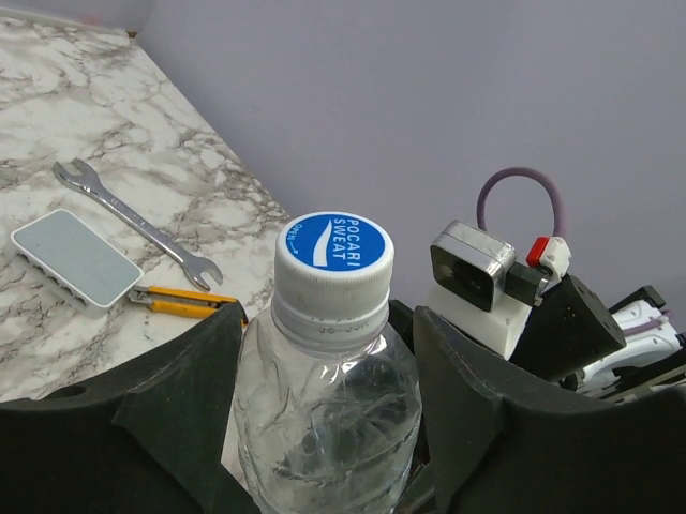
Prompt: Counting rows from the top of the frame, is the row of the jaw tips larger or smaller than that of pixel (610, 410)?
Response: The row number is smaller for the jaw tips.

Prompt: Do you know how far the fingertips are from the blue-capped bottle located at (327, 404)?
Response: Distance is 3.0 centimeters.

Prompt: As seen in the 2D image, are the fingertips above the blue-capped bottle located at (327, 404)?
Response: Yes.

